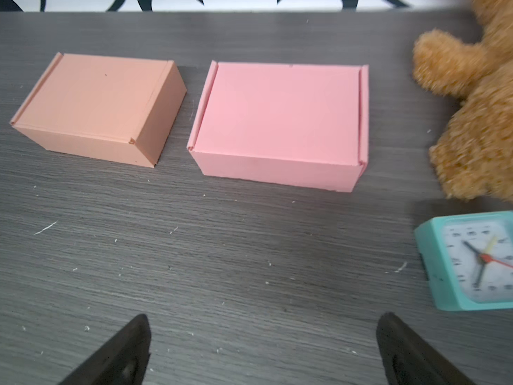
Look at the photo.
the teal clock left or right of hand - right
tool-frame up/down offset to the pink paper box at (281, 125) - up by 0.042 metres
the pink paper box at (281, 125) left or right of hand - right
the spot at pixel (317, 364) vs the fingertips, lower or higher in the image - lower
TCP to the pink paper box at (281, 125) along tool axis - 0.149 metres
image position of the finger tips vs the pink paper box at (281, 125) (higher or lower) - lower
